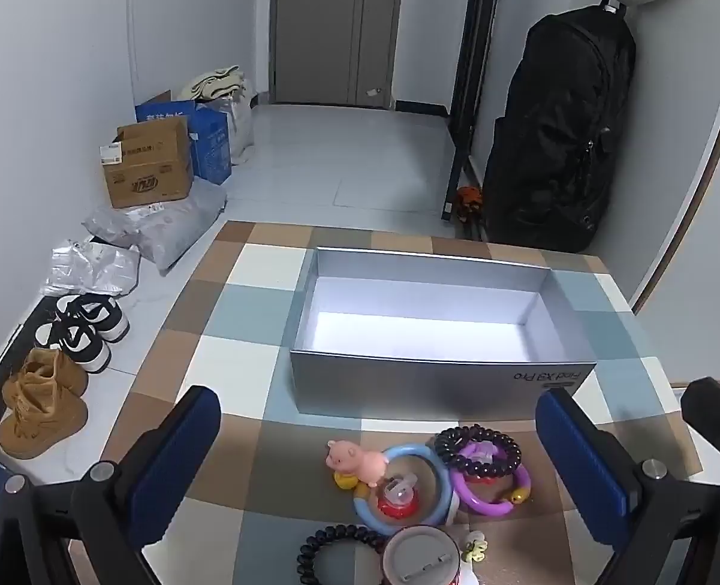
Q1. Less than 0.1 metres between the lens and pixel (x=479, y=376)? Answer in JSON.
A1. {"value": false}

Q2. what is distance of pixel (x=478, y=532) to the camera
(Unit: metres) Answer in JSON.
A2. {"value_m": 0.167}

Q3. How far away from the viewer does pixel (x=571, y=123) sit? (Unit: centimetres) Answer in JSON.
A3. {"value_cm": 41.0}

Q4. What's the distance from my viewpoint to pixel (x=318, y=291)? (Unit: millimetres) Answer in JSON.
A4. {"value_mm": 271}

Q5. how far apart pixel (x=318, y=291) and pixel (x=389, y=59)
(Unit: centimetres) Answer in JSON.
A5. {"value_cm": 235.8}

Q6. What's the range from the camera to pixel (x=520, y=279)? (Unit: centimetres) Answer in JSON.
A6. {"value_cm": 26.5}

